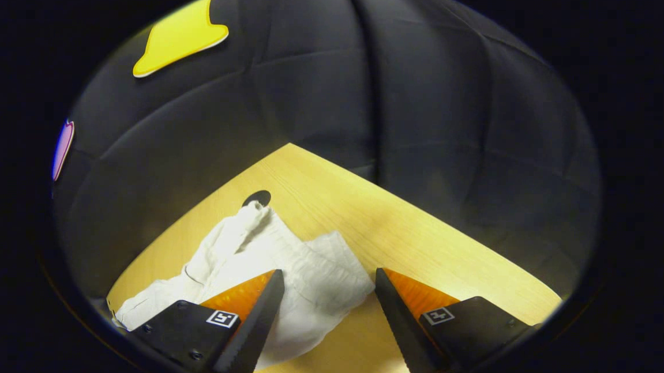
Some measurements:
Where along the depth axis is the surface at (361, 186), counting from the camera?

22.3 centimeters

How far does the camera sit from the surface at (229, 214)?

25.7 centimeters

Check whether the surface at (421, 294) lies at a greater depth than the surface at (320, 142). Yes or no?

no

